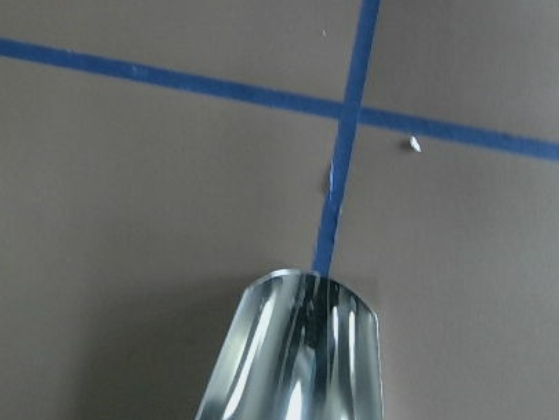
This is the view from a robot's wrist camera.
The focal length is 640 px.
The distance from the camera to the spot at pixel (418,243) is 34.8 centimeters.
Along the camera's viewing axis, the spot at pixel (115,82) is 35.7 centimeters out.
Seen from the camera, the spot at pixel (160,394) lies at a depth of 35.4 centimeters.
The z-distance from the camera to the spot at pixel (425,152) is 34.8 centimeters.
